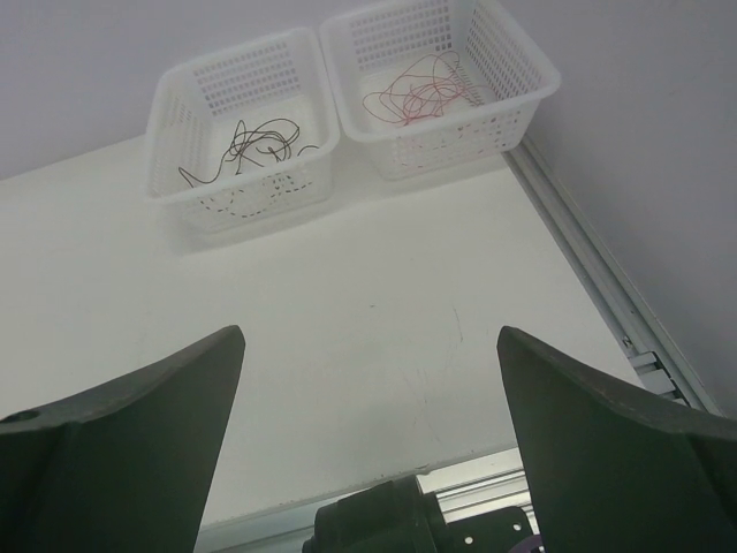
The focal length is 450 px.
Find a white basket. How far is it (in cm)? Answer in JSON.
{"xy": [372, 43], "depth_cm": 76.1}
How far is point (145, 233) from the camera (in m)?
0.671
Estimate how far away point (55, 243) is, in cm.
70.4
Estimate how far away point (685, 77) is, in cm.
35.3
